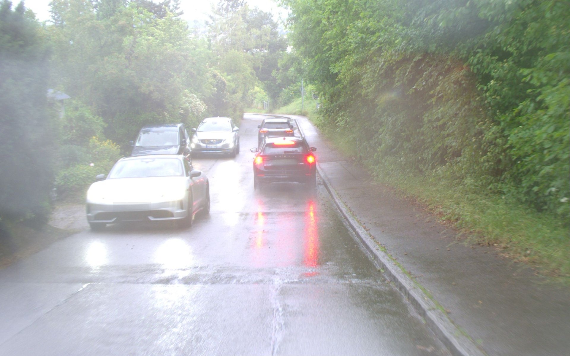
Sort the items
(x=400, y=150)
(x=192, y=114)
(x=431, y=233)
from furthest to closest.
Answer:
(x=192, y=114)
(x=400, y=150)
(x=431, y=233)

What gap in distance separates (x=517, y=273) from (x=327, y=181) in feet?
56.3

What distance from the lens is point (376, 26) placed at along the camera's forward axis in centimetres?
2380

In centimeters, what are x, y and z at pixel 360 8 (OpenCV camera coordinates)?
(205, -438, 2705)

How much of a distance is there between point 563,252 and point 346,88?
69.3ft

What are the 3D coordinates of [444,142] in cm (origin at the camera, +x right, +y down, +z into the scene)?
(340, -66, 2148)

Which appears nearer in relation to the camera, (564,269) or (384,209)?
(564,269)

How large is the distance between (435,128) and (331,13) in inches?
401

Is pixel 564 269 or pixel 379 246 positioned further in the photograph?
pixel 379 246

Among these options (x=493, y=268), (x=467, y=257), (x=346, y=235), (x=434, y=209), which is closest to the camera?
(x=493, y=268)

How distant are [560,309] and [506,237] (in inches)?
210

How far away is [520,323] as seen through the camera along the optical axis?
27.2ft

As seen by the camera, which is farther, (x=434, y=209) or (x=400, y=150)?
(x=400, y=150)

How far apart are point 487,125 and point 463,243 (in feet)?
7.96

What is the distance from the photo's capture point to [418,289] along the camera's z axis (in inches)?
416

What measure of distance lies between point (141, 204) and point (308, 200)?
7.19 m

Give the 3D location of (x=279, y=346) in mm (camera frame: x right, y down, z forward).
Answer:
(-28, 1411, 8392)

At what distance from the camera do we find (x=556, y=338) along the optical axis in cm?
755

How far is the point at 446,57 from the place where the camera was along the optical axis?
1759 centimetres

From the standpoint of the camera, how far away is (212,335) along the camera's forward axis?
29.0 ft

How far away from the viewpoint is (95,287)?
1175cm

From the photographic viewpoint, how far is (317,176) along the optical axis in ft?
90.0

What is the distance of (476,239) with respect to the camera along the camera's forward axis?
14578 mm
